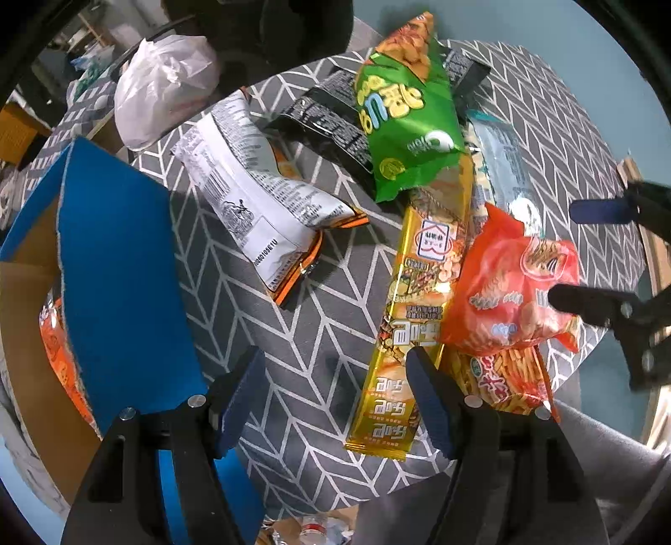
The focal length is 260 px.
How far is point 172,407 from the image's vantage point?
0.396ft

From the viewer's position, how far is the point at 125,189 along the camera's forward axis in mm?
121

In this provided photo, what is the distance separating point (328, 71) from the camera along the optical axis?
7.15 inches

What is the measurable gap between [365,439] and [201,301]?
0.15m

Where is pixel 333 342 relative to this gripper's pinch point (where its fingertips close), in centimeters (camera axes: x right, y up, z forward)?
(-0.1, -0.6, 4.1)

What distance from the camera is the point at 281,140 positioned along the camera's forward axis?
0.588 ft

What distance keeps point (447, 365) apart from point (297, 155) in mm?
184

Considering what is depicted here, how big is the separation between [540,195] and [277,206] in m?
0.23

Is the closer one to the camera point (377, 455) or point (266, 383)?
point (377, 455)

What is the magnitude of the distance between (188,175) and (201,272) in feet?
0.29

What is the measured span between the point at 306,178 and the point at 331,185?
20 millimetres

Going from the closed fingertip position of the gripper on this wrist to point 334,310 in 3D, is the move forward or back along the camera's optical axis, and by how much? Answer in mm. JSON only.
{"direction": "forward", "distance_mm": 42}

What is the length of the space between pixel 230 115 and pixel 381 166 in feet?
0.34

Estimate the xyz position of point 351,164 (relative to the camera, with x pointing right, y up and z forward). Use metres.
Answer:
(0.011, 0.079, 0.158)

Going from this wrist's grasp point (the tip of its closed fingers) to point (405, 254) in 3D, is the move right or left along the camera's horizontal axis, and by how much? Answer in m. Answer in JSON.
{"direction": "right", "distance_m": 0.042}

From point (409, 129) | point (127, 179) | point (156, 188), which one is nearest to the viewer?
point (409, 129)

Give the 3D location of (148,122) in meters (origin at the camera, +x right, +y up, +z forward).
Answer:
(-0.347, 0.301, 0.313)

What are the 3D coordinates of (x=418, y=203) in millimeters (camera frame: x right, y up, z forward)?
(51, 48, 144)

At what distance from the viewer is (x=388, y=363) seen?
14.1cm

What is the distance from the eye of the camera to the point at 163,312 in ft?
0.48

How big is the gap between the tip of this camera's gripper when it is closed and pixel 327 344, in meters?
0.04

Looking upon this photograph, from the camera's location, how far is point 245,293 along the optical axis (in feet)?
0.57

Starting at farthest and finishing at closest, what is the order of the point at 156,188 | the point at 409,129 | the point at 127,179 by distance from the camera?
the point at 156,188 > the point at 127,179 > the point at 409,129

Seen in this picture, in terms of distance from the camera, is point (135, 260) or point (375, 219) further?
point (375, 219)

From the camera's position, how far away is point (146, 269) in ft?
0.45

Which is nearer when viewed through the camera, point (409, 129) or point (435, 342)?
point (409, 129)

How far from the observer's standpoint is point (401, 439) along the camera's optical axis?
137 mm
